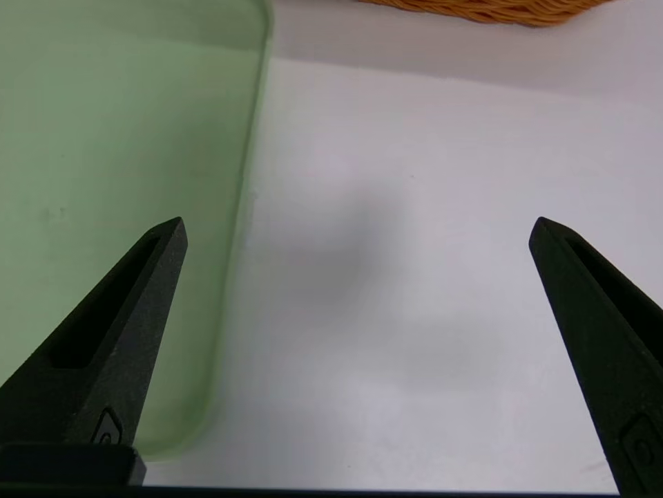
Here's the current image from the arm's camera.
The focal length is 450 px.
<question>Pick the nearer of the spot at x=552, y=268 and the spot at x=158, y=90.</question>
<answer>the spot at x=552, y=268</answer>
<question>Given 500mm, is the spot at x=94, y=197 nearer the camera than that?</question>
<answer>yes</answer>
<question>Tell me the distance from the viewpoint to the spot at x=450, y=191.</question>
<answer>around 252mm</answer>
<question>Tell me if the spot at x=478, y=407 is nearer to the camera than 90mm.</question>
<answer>no</answer>
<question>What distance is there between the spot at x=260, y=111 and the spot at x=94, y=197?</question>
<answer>around 103mm</answer>
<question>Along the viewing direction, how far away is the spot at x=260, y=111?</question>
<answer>around 254mm</answer>
